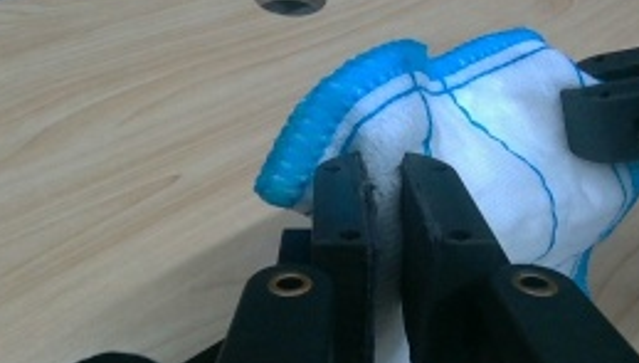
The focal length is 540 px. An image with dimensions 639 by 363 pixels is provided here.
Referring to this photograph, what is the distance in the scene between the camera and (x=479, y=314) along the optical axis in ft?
0.237

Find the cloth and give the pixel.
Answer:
(499, 134)

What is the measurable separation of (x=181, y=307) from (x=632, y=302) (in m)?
0.192

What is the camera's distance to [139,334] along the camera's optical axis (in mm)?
203

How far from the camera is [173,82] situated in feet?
0.980

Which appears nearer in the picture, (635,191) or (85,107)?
(635,191)

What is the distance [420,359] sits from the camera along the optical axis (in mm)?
77

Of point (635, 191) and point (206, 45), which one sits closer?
point (635, 191)

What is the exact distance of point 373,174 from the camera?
102mm

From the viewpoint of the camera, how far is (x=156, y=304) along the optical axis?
211mm

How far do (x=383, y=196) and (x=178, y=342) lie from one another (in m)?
0.133

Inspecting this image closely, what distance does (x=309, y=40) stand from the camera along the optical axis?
33.5 cm

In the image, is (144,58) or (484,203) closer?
(484,203)

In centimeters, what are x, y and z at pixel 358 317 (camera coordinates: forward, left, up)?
(7.6, -0.6, -1.9)

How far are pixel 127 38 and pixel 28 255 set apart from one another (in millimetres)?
154

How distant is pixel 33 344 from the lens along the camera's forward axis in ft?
0.645

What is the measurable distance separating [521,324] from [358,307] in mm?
23

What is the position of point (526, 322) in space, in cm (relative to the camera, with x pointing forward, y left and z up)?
(6.1, -2.4, -1.6)
